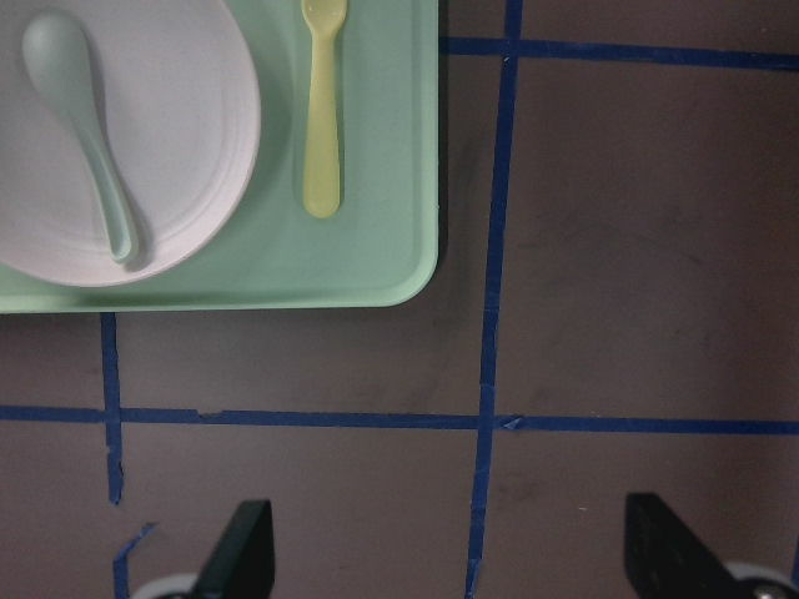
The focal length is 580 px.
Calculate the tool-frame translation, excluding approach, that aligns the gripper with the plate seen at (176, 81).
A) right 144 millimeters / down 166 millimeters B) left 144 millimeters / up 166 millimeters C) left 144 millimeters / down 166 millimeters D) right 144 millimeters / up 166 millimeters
B

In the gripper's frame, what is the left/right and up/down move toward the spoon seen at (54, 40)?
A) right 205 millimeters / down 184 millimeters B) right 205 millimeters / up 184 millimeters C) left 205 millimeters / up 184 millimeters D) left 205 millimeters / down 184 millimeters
C

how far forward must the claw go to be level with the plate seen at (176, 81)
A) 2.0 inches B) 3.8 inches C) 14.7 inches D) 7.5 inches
D

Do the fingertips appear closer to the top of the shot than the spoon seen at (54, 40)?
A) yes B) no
B

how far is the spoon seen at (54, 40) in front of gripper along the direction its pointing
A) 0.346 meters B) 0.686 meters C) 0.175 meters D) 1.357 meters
C

